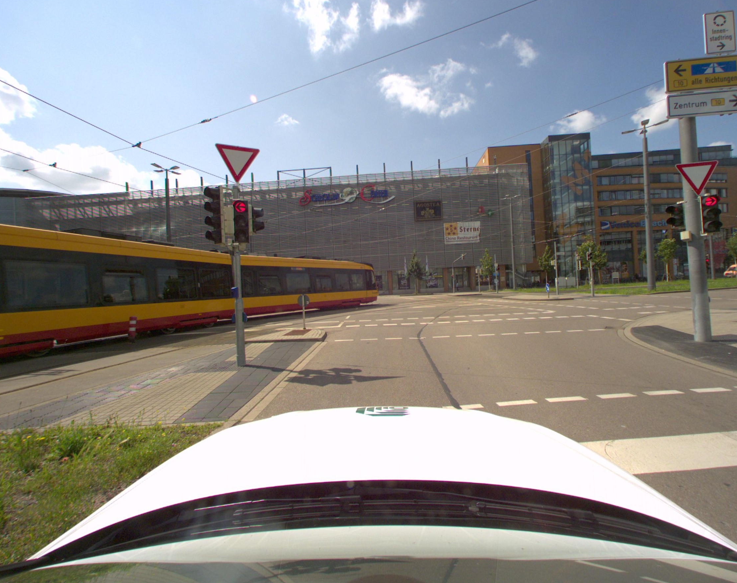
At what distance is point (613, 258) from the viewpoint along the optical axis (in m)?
64.0

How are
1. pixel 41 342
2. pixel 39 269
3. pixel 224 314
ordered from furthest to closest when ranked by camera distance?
pixel 224 314
pixel 39 269
pixel 41 342

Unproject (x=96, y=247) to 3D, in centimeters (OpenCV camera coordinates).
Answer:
(-816, -131, 985)

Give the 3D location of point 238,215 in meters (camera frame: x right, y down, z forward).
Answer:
(-2.43, -1.40, 6.06)

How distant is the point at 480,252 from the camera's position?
60.6 m

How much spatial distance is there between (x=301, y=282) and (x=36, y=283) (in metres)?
13.3

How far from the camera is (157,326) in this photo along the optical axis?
1159 cm

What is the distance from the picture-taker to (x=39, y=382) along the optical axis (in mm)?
5839

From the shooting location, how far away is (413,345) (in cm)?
784

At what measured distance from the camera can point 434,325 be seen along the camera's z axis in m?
11.3

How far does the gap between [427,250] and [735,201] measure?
225 ft

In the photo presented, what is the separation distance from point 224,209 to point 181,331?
903cm

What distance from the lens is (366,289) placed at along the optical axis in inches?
950

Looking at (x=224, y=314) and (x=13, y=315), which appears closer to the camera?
(x=13, y=315)

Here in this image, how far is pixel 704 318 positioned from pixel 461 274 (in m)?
54.0

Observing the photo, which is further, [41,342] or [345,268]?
[345,268]

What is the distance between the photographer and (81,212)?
67.3 metres

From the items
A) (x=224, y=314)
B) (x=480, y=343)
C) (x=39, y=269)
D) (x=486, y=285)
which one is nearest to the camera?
(x=480, y=343)

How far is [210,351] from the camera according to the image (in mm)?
7951

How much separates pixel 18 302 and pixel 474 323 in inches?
509

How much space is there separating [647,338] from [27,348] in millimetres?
15305

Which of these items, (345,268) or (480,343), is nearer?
(480,343)

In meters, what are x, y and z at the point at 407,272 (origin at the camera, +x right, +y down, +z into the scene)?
(7.35, -3.45, 59.67)
